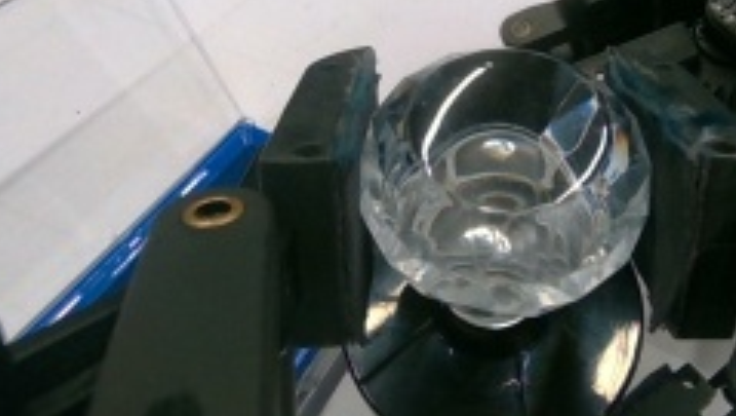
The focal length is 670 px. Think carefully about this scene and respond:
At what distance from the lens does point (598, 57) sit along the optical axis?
0.496ft

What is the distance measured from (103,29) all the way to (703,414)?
0.708 ft

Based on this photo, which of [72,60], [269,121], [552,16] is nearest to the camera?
[552,16]

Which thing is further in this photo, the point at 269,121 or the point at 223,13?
the point at 223,13

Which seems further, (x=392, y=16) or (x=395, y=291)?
(x=392, y=16)

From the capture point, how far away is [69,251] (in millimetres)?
267

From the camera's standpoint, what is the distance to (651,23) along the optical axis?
0.15 meters

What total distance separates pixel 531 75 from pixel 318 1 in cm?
28.8

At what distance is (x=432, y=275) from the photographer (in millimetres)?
87

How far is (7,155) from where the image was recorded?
0.23 m

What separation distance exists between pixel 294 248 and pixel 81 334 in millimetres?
24

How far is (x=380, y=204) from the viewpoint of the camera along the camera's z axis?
9.2cm

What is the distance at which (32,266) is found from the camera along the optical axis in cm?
26.3

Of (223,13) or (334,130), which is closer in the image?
(334,130)

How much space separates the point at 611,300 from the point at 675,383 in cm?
2.0

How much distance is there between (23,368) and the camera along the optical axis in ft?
0.24

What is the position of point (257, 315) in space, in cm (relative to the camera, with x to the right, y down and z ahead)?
(-1.0, 1.0, 6.5)

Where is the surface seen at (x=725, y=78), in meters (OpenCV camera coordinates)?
(0.078, -0.028, 0.136)

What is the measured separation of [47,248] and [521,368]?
214 millimetres

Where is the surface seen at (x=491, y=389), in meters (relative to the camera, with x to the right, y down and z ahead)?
(0.020, 0.029, 0.108)

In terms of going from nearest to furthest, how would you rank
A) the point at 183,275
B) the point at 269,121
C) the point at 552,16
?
the point at 183,275 < the point at 552,16 < the point at 269,121

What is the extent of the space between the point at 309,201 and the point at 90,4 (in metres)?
0.18

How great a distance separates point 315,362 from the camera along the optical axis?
218 millimetres
